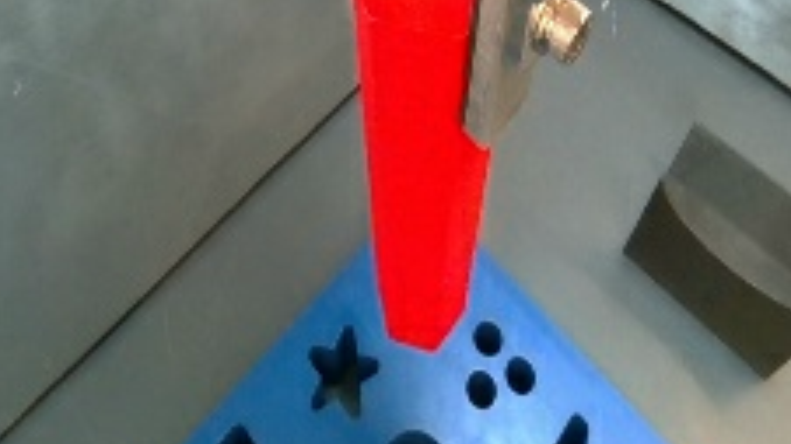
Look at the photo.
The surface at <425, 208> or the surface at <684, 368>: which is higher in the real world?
the surface at <425, 208>

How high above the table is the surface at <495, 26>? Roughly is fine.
approximately 297 mm

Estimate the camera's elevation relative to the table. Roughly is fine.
approximately 377 mm

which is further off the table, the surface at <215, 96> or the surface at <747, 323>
the surface at <215, 96>

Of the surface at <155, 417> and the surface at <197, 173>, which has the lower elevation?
the surface at <155, 417>

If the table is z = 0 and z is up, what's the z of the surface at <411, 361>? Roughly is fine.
approximately 48 mm

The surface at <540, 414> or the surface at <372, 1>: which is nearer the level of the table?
the surface at <540, 414>

